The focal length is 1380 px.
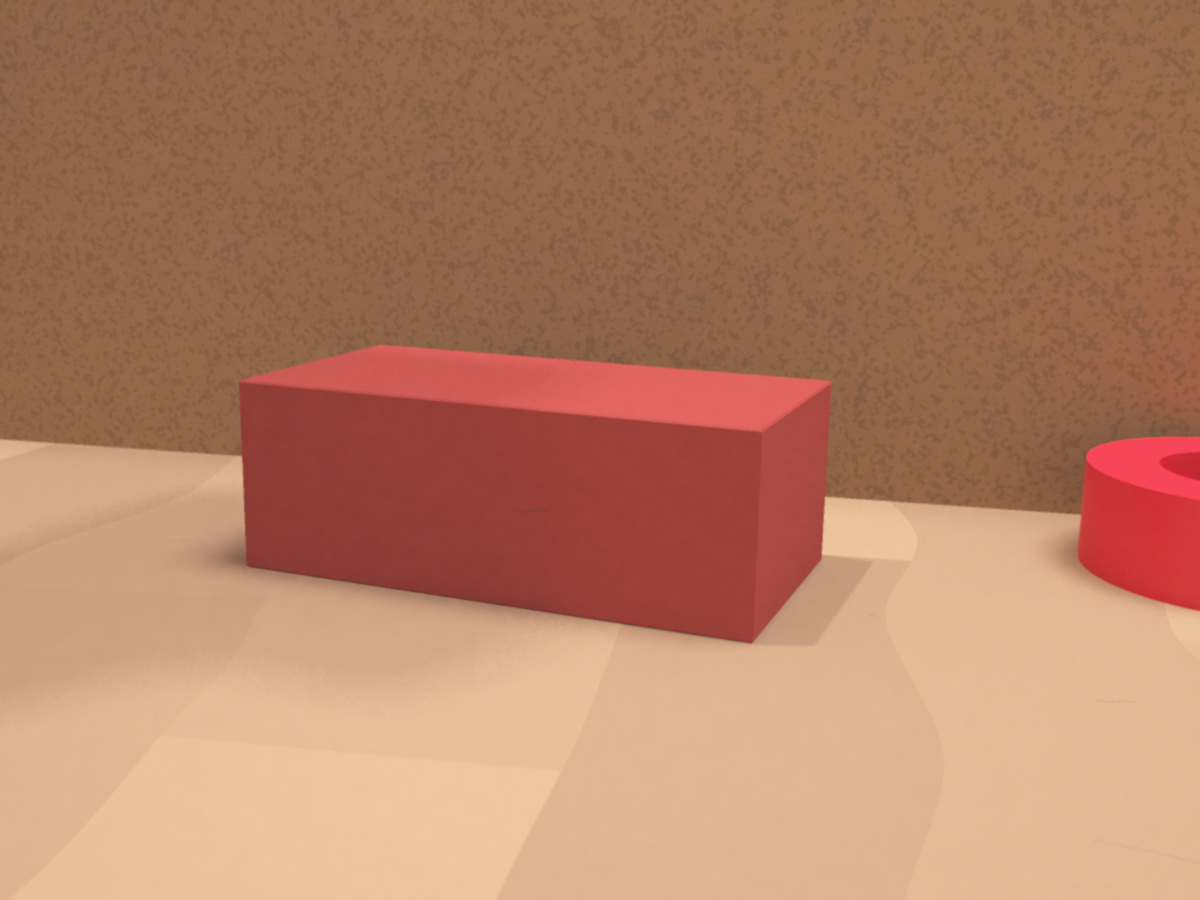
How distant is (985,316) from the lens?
0.286 m

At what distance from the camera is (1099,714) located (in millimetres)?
189

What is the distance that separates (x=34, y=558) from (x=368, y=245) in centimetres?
10.4

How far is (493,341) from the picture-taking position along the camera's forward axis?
31.0 centimetres

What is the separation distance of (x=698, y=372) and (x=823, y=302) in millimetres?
51

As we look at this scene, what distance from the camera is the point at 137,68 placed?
1.033 feet

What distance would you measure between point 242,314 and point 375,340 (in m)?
0.033

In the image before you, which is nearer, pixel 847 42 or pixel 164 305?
pixel 847 42

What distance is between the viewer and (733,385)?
0.241 metres

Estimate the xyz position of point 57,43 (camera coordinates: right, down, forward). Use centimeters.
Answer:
(-12.5, -9.4, 31.8)

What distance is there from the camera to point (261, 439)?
0.784ft

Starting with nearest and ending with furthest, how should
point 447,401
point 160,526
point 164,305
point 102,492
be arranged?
1. point 447,401
2. point 160,526
3. point 102,492
4. point 164,305

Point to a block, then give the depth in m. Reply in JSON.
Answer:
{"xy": [541, 483], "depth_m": 0.220}

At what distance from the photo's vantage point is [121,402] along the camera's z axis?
0.334m

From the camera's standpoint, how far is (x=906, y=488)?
298 mm

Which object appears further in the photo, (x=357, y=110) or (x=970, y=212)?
(x=357, y=110)

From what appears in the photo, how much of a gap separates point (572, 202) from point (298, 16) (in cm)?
7.4

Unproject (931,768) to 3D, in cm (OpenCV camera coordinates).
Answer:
(4.1, 4.0, 17.1)
